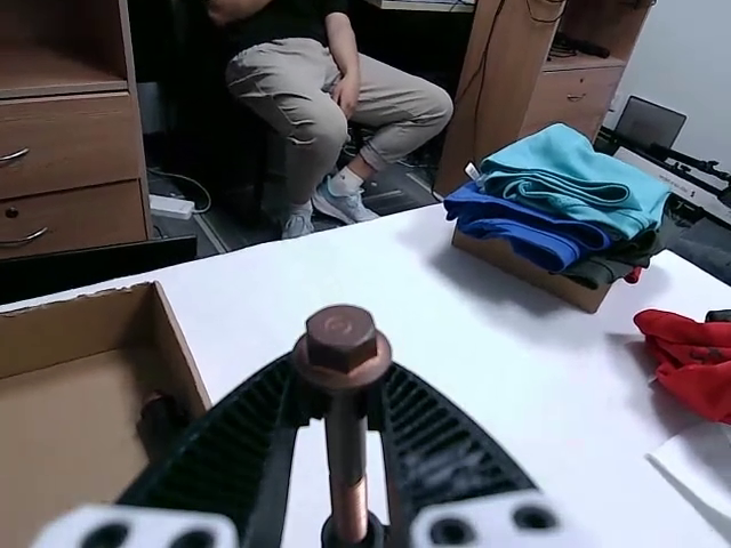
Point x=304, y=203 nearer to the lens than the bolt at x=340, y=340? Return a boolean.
False
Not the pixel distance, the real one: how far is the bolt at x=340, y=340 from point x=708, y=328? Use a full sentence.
Point x=708, y=328 lies at a distance from the bolt at x=340, y=340 of about 36.7 centimetres.
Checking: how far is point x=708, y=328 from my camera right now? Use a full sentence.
Point x=708, y=328 appears at a camera distance of 37.6 centimetres.
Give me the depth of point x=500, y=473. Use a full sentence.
Seen from the camera, point x=500, y=473 lies at a depth of 8.9 centimetres.
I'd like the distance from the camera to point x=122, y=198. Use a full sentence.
Measured from the camera, point x=122, y=198 is 112.7 centimetres away.
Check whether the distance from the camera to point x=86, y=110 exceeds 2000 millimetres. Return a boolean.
False
